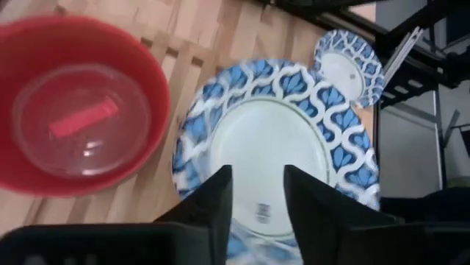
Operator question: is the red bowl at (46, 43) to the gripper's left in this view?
Yes.
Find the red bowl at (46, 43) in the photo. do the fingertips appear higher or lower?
The fingertips are lower in the photo.
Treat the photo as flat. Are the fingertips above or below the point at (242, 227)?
The fingertips appear above the point at (242, 227) in the photo.
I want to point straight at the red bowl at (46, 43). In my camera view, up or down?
Go up to aim at the red bowl at (46, 43).
